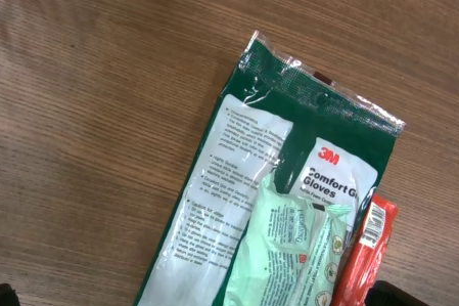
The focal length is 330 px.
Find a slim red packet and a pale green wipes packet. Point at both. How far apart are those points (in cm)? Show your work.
Slim red packet: at (361, 269), depth: about 23.9 cm
Pale green wipes packet: at (279, 288), depth: about 19.9 cm
Gap across the image: about 7.0 cm
Depth gap = 23.9 - 19.9 = 4.0 cm
Straight-line distance = sqrt(gap across the image^2 + depth gap^2) = sqrt(7.0^2 + 4.0^2) = 8.1 cm
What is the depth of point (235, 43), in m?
0.239
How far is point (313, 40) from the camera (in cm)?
24.9
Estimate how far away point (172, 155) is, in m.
0.232
